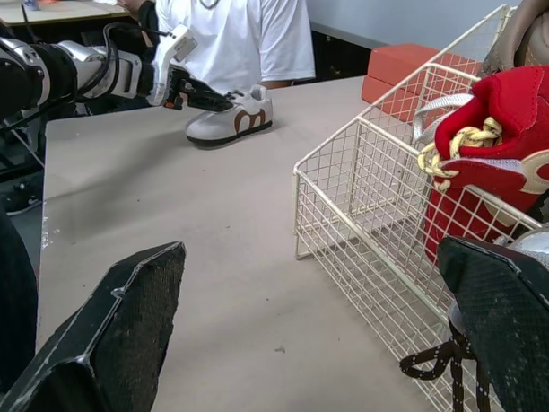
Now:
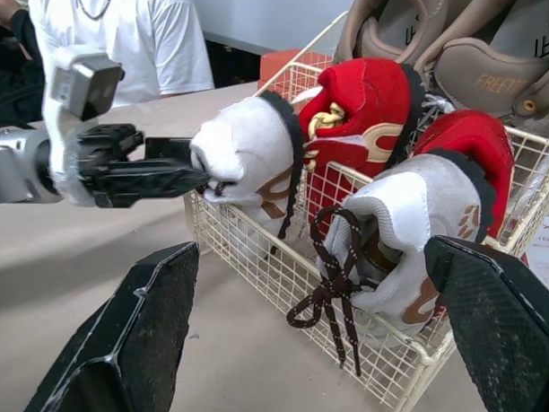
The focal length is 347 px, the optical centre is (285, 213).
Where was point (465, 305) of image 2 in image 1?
on the gripper
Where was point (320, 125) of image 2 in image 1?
[465, 141]
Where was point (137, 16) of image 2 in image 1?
[248, 3]
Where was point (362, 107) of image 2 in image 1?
[531, 127]
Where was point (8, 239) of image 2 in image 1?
[119, 216]
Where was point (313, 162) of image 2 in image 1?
[448, 182]
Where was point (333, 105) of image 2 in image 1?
[488, 120]
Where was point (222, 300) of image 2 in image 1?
[314, 313]
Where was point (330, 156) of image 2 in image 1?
[472, 179]
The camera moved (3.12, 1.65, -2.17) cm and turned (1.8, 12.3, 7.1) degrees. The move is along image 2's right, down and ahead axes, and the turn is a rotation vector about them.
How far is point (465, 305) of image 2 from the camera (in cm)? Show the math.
Same point in image 1: it moves with the camera, so can't triangulate
Depth ≈ 8.4 cm
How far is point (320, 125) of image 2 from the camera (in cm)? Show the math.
Same point in image 1: (465, 141)
Lens distortion: small
Without the rotation = (465, 141) rotated by (-1.8, -12.3, -7.1) degrees = (370, 142)
Shift in x = 370 - 320 = 50 px
Pixels from centre = 370 - 285 = 85 px
Depth = (focal length × move right - pixels from centre × move ahead) / shift = (347 × 3.12 - 85 × (-2.17)) / 50 = (1082.64 - (-184.45)) / 50 = 1267.09 / 50 = 25.3 cm
